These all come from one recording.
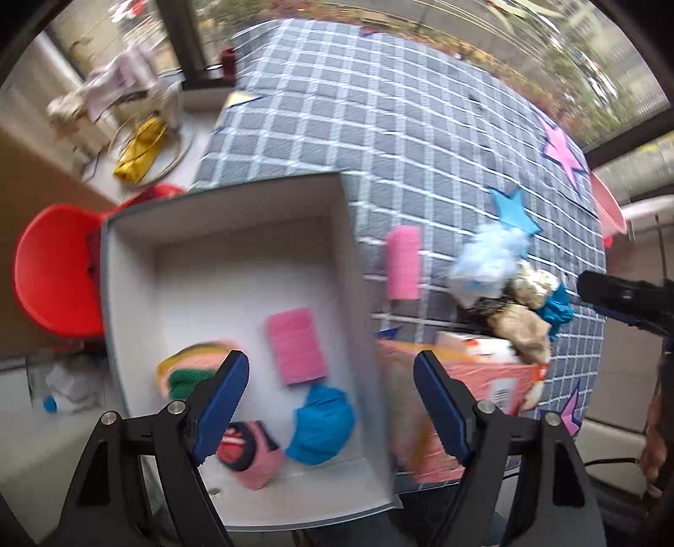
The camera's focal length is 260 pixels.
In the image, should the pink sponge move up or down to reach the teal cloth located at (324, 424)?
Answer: Down.
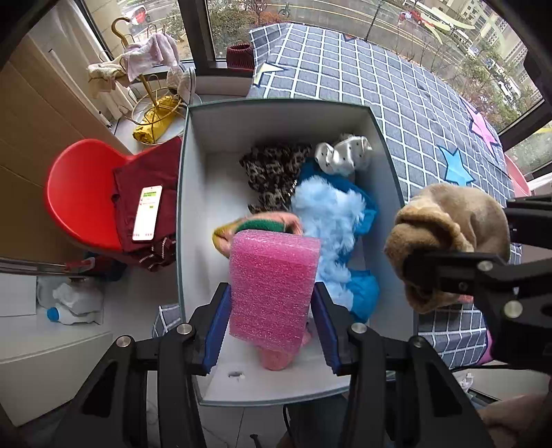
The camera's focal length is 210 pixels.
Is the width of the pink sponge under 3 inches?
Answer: Yes.
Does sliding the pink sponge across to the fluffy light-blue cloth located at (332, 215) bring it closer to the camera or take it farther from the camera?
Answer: Farther.
